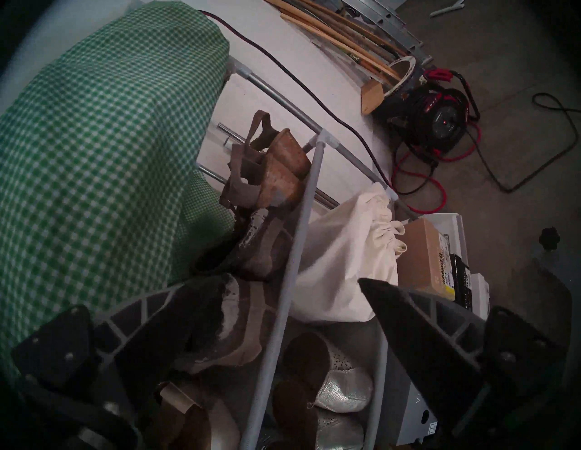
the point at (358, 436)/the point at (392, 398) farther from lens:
The point at (392, 398)
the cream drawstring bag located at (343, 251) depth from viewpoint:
12.2 inches
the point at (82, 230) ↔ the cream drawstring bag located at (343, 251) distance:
11.1 inches
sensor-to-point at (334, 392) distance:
9.1 inches
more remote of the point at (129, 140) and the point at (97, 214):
The point at (129, 140)
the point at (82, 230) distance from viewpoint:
3.7 inches
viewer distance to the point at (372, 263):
11.6 inches
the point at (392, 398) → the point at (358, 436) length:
2.8 inches
